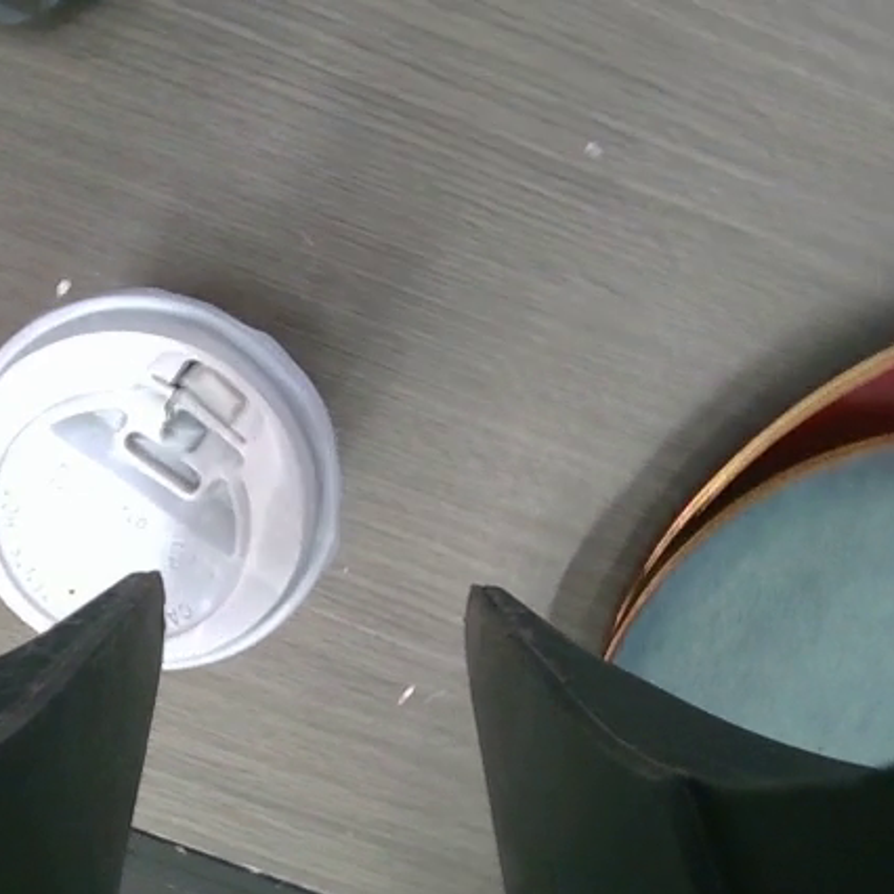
Fingertips to the white lid near [120, 452], what's the distance? A rough figure will do. Tell me briefly.
It measures 6 cm.
